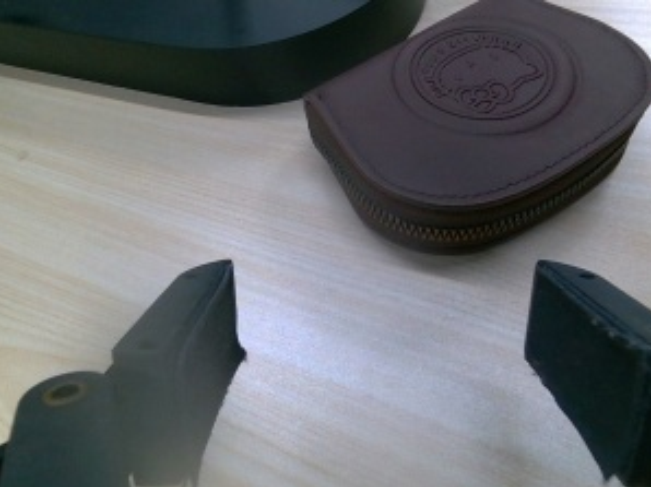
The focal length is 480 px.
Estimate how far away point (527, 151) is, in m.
0.139
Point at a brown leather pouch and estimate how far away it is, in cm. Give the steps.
Location: (470, 127)
Opposite edges: (350, 196), (635, 43)
Size in the image = √((635 - 350)² + (196 - 43)²) = 323 px
True size ≈ 10.8 cm
Depth = focal length × true size / size in the image = 480 × 10.8 / 323 = 16.0 cm
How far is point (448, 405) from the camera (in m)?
0.132
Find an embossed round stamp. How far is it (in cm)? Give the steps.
Location: (483, 75)
Opposite edges: (396, 78), (573, 78)
Size in the image = 573 - 396 = 177 px
True size ≈ 5.7 cm
Depth = focal length × true size / size in the image = 480 × 5.7 / 177 = 15.5 cm
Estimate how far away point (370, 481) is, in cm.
12.5
